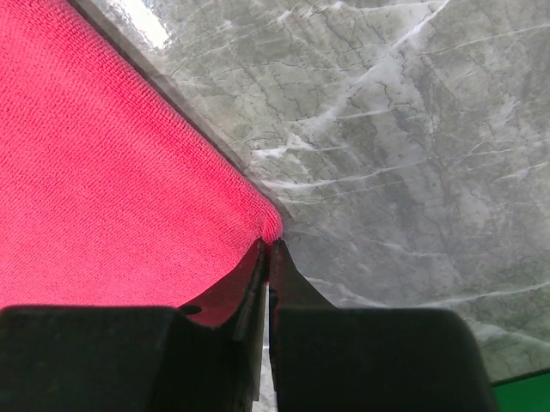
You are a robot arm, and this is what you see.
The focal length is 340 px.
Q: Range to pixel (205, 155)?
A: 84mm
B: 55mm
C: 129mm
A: C: 129mm
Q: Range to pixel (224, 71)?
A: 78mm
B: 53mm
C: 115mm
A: C: 115mm
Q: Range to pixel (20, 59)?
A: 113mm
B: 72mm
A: A: 113mm
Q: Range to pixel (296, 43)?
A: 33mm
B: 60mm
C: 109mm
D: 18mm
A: C: 109mm
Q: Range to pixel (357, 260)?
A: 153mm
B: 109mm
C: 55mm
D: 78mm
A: A: 153mm
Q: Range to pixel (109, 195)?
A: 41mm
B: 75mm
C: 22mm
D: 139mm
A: D: 139mm
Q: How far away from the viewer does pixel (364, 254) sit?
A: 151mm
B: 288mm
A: A: 151mm
